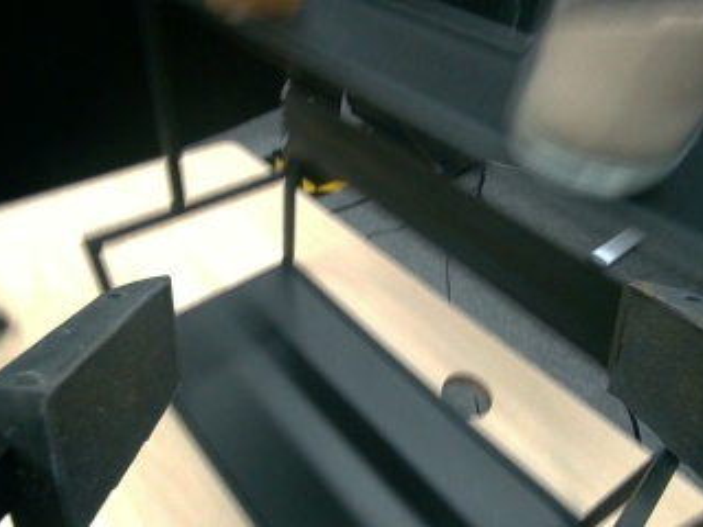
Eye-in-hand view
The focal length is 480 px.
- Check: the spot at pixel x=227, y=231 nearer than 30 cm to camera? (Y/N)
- N.
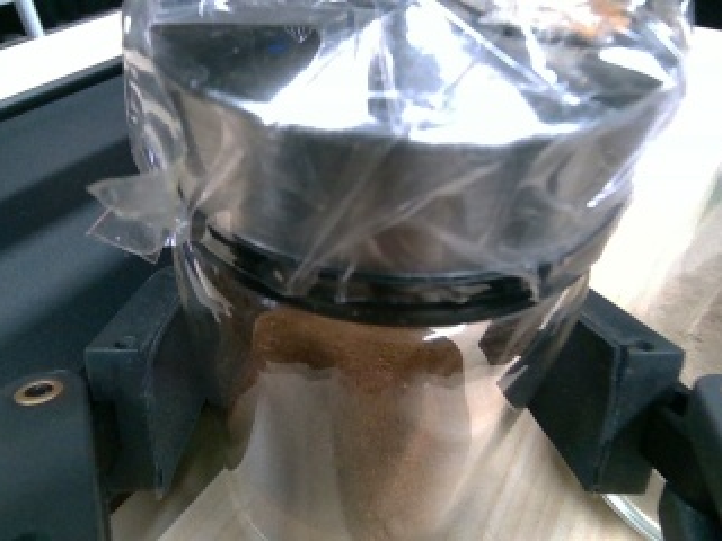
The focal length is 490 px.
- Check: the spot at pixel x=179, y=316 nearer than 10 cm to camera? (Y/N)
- Y.
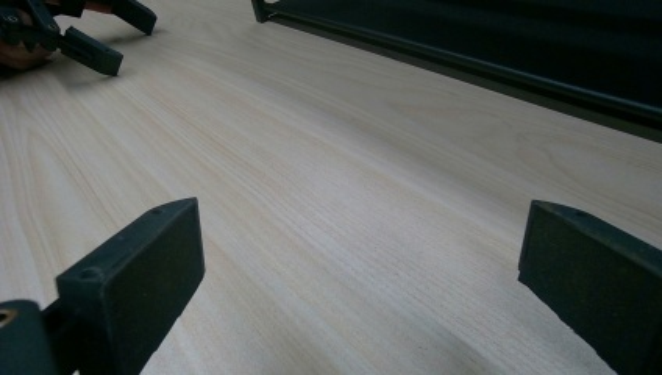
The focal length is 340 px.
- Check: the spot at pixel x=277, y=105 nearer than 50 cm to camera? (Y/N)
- Y.
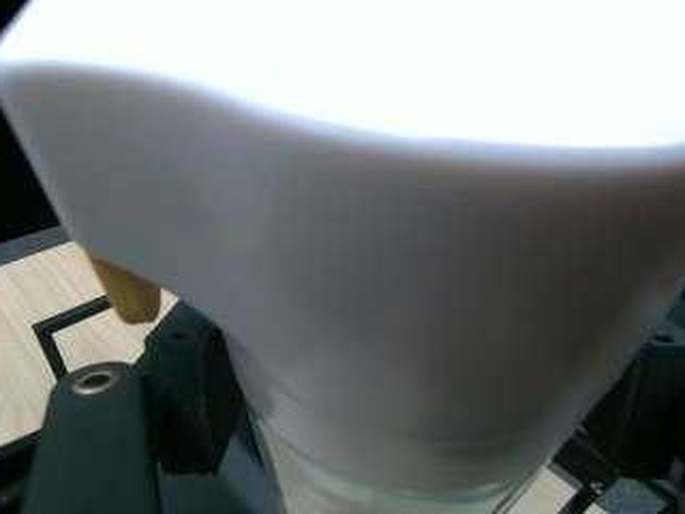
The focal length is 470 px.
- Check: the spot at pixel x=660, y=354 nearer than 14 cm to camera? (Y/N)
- Y.
